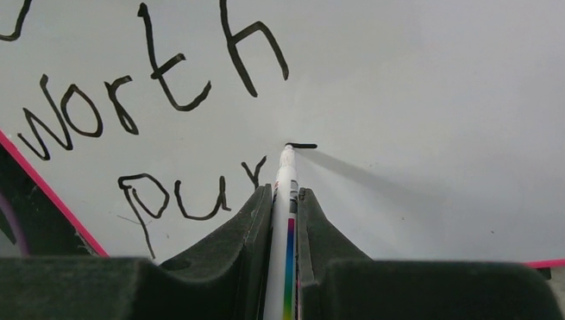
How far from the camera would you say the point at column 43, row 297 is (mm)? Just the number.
33

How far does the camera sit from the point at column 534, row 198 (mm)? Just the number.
198

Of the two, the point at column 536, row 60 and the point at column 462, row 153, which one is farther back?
point at column 462, row 153

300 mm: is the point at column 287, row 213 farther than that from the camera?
nope

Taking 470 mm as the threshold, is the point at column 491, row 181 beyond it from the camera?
nope

